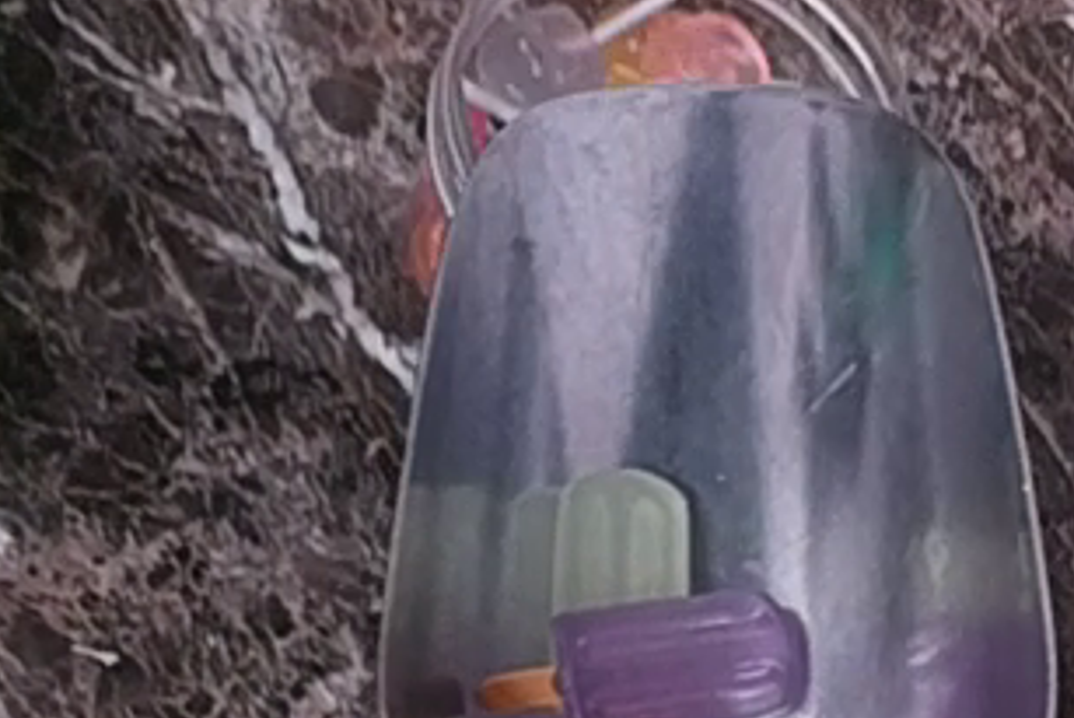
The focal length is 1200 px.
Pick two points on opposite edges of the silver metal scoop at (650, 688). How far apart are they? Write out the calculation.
Actual span ≈ 5.5 cm
Endpoints: (383, 688), (1051, 688)
Span in pixels = 1051 - 383 = 668 px
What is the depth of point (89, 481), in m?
0.198
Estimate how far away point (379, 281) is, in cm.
22.7
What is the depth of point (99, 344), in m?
0.205
